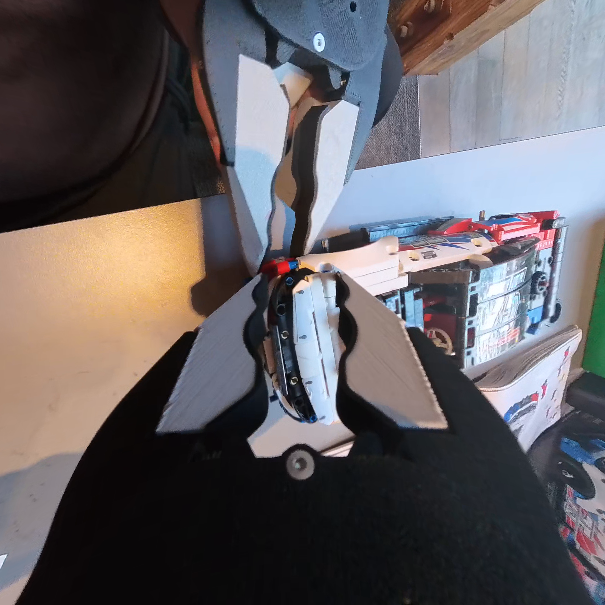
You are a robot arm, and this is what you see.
I'd like to know the distance between the spot at pixel column 89, row 435 and the spot at pixel column 392, row 224. In mm, please. Format: JSON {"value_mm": 276}
Now find how far the spot at pixel column 149, row 430 is from the spot at pixel column 51, row 507. In mm, please. Format: JSON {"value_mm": 220}
how far away is the spot at pixel column 149, row 430 from the camera in this shot
In mm, please. Format: JSON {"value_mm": 61}
Now find how far the spot at pixel column 409, row 225 is from the spot at pixel column 44, row 530. In mm, please. Format: JSON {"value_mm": 361}
What depth does the camera see the spot at pixel column 409, row 225 at? In mm, please. Format: JSON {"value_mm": 215}
Estimate the camera's range to the spot at pixel column 392, row 224. In mm, please. Format: JSON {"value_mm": 206}
